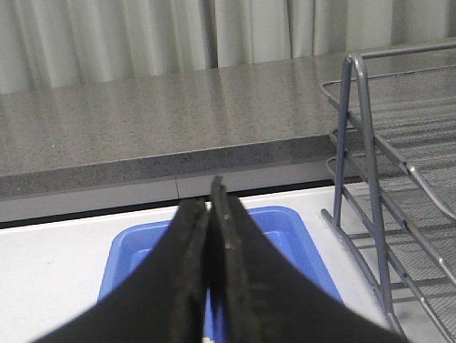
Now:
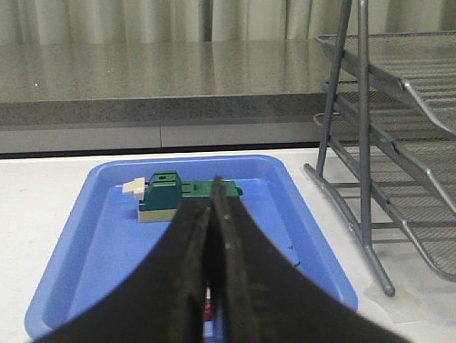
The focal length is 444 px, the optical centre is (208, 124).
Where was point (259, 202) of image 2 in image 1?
hidden
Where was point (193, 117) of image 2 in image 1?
[207, 168]
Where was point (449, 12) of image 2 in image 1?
[455, 15]
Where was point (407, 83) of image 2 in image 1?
[412, 166]
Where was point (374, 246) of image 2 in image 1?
[396, 306]
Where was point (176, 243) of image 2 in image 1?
on the gripper
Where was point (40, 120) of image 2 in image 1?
[60, 185]
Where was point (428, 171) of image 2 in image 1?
[440, 259]
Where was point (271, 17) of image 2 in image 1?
[275, 40]
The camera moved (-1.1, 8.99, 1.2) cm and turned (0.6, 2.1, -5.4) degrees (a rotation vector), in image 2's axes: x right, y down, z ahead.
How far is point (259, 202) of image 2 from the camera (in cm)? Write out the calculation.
In image 1: hidden, so can't triangulate
Depth by eye ≈ 56.4 cm
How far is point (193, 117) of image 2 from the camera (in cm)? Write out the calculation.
In image 1: (207, 168)
Lens distortion: small
Corrected for the turn = (207, 168) rotated by (-0.6, -2.1, 5.4) degrees = (186, 172)
Parallax in y = 172 - 117 = 55 px
Pixels from centre = 172 - 124 = 48 px
Depth = (focal length · move down - pixels from centre · move ahead) / parallax = (444 · 8.99 - 48 · 1.2) / 55 = (3991.56 - 57.6) / 55 = 3933.96 / 55 = 71.5 cm
